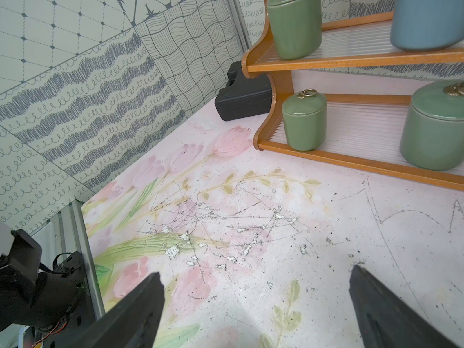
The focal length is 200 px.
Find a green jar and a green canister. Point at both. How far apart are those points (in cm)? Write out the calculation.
Green jar: at (303, 108), depth: about 31.5 cm
Green canister: at (452, 108), depth: about 22.2 cm
Difference across the image: about 15.0 cm
Depth difference = 31.5 - 22.2 = 9.3 cm
Distance = sqrt(difference across the image^2 + depth difference^2) = sqrt(15.0^2 + 9.3^2) = 17.6 cm
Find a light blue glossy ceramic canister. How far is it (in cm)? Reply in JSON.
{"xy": [431, 24], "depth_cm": 19.5}
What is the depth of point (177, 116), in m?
0.665
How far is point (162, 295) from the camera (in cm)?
9.8
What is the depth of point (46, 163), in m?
0.480
